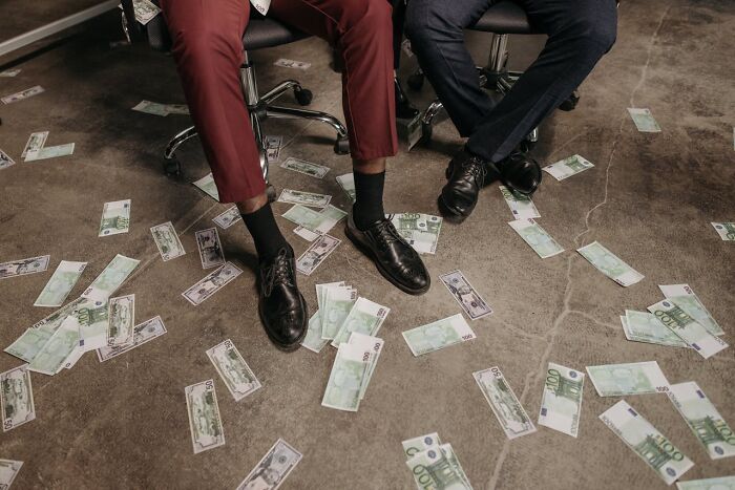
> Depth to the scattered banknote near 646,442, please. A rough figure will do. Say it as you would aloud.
Nine hundred forty-eight millimetres.
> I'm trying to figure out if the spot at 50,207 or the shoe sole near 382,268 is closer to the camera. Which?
The shoe sole near 382,268.
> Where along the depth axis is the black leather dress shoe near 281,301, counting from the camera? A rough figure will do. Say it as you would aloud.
One thousand ninety-three millimetres.
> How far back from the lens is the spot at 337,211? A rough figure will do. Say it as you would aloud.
One thousand three hundred sixty millimetres.
